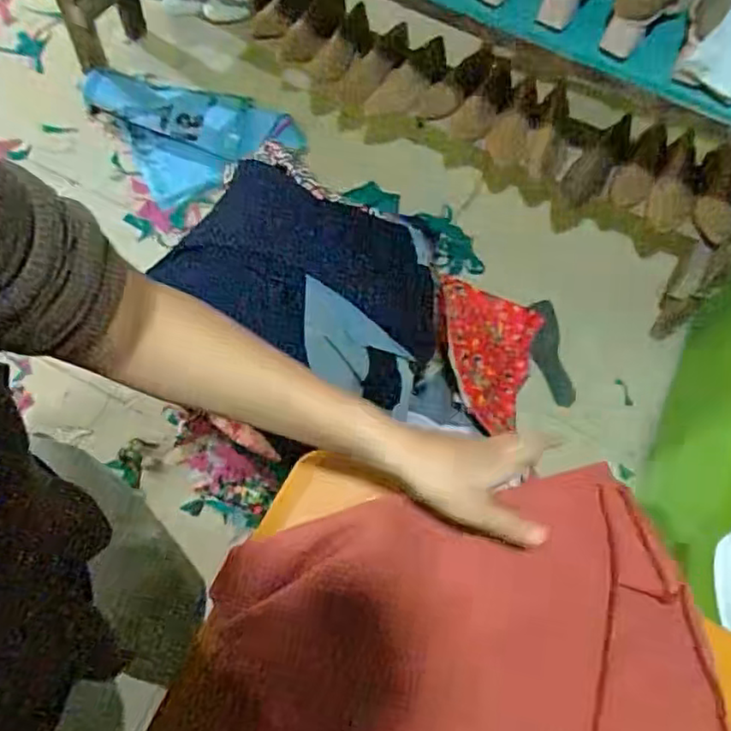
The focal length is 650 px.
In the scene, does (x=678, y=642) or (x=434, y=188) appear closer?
(x=678, y=642)

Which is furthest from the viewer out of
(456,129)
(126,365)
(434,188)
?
(434,188)

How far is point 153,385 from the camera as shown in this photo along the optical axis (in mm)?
415

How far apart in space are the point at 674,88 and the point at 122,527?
913 millimetres

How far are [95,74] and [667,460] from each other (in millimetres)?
1604

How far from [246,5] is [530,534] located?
1360mm

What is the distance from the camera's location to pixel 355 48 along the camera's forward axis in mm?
1438

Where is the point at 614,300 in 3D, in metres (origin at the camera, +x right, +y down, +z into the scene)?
(0.593, -0.154, 1.553)

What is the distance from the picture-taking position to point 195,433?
1.300 metres

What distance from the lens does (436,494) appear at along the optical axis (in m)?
0.433

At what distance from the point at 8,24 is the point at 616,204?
5.384ft

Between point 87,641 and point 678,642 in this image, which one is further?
point 678,642

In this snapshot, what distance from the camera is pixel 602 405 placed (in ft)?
4.536

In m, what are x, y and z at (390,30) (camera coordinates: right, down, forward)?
(0.054, -0.712, 1.384)

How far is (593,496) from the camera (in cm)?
56.1

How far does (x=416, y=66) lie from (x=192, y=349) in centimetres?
119.1

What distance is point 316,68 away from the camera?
149.4 cm

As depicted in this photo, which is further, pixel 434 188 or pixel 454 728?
pixel 434 188

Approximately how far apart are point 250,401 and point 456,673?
259mm

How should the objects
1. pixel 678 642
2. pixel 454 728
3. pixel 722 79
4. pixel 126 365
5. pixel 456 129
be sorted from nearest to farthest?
pixel 126 365
pixel 454 728
pixel 678 642
pixel 722 79
pixel 456 129

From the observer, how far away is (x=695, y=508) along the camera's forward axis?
1273 mm

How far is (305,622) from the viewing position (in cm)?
50.4

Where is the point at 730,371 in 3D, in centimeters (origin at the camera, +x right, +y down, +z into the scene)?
(70.6, 1.2, 126.1)
